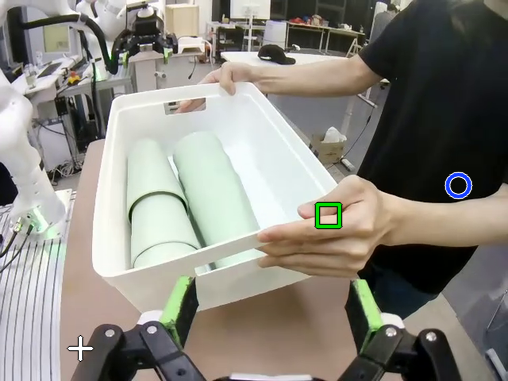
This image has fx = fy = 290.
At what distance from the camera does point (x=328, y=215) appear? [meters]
0.243 m from the camera.

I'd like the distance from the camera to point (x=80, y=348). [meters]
Somewhere near 0.393 m.

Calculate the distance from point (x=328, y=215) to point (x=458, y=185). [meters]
The distance is about 0.342 m.

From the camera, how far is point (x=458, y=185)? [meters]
Looks like 0.410 m.

